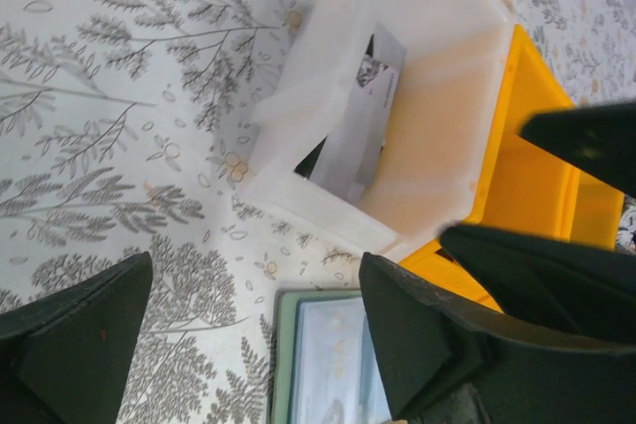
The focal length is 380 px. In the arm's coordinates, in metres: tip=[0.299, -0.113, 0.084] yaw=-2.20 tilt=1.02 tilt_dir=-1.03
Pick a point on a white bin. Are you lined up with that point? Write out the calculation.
White bin: at (455, 33)
Where the gripper would land if it went straight down: (187, 252)
Offset right in the picture ≈ 0.176 m
Offset up in the picture ≈ 0.151 m
Picture right, in the arm's axes = (cos(yaw), sin(yaw)) = (cos(-2.20), sin(-2.20)) = (-0.589, -0.808)
Picture up, in the arm's axes = (-sin(yaw), cos(yaw)) = (0.808, -0.589)
Move = offset right × picture right + offset up × picture up = 0.176 × (-0.589, -0.808) + 0.151 × (0.808, -0.589) = (0.018, -0.231) m
New position = tip + move = (0.299, -0.113) + (0.018, -0.231) = (0.317, -0.344) m
Distance to move = √(0.018² + (-0.231)²) = 0.232 m
Lined up (within 0.02 m)? 0.232 ≥ 0.02, so no
